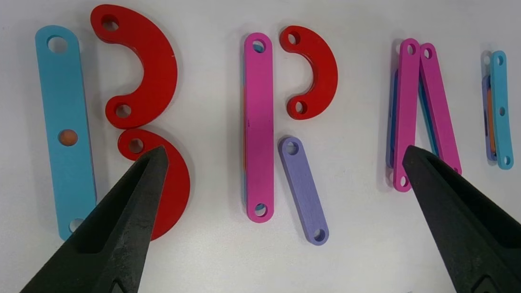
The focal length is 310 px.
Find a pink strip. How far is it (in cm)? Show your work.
Pixel: (258, 128)
Edges: (257, 32), (259, 223)
Size in pixels = √((259 − 257)² + (223 − 32)²) = 191 px
Physical size ≈ 13.1 cm
Distance from the camera = focal length × physical size / size in pixels = 310 × 13.1 / 191 = 21.3 cm
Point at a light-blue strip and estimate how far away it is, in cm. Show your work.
Pixel: (64, 128)
Edges: (55, 25), (77, 219)
Size in pixels = √((77 − 55)² + (219 − 25)²) = 195 px
Physical size ≈ 10.7 cm
Distance from the camera = focal length × physical size / size in pixels = 310 × 10.7 / 195 = 17.0 cm
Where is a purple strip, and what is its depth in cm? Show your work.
Pixel: (304, 189)
Edges: (286, 136), (321, 244)
Size in pixels = √((321 − 286)² + (244 − 136)²) = 114 px
Physical size ≈ 8.8 cm
Distance from the camera = focal length × physical size / size in pixels = 310 × 8.8 / 114 = 23.9 cm
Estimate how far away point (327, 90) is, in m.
0.236
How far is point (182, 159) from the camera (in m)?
0.197
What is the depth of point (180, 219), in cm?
20.5
